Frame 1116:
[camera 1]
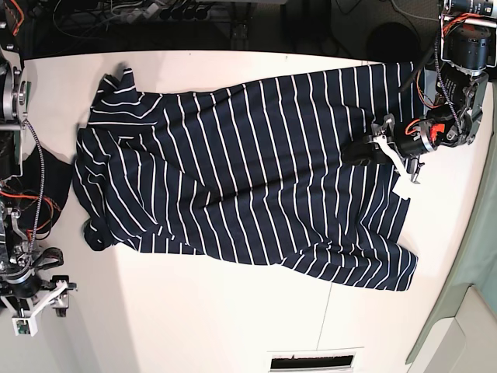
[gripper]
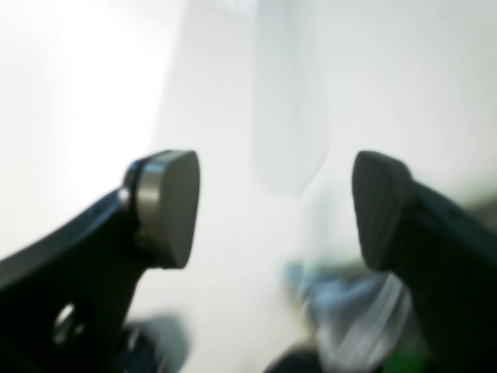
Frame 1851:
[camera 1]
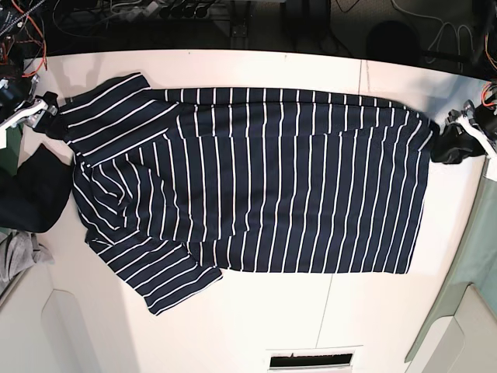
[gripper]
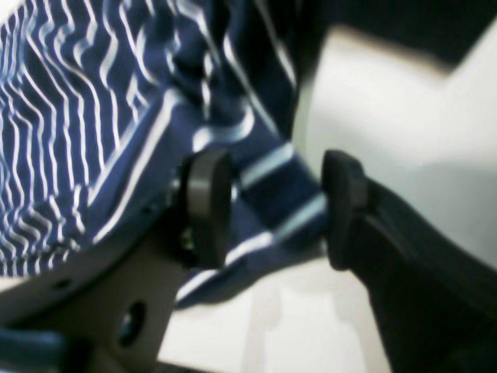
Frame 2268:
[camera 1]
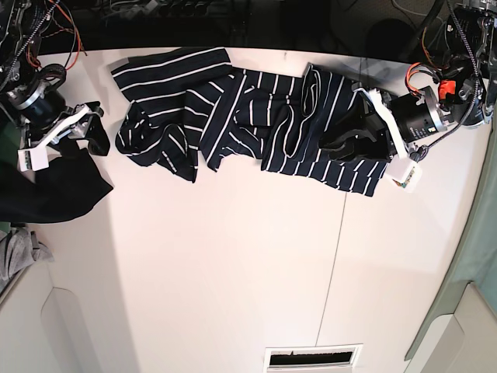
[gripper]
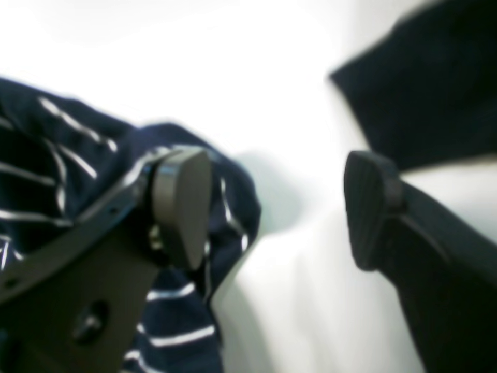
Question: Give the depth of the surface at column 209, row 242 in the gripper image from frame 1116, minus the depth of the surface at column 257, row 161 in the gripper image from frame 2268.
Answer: 0.072 metres.

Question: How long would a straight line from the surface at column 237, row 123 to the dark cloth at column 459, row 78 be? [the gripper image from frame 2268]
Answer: 0.151 metres.

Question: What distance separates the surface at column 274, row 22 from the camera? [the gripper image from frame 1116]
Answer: 0.474 metres.

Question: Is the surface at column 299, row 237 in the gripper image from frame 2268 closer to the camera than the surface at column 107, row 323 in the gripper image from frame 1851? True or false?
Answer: False.

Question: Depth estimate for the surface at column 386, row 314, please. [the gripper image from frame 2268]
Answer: 0.161 metres.

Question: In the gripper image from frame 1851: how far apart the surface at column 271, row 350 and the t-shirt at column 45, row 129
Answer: 0.309 metres.

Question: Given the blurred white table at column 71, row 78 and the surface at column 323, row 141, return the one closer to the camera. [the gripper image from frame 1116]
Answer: The blurred white table at column 71, row 78.

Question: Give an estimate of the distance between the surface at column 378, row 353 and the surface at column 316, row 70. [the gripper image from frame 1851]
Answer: 0.159 metres.

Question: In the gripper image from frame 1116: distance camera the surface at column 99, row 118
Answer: 0.312 metres.

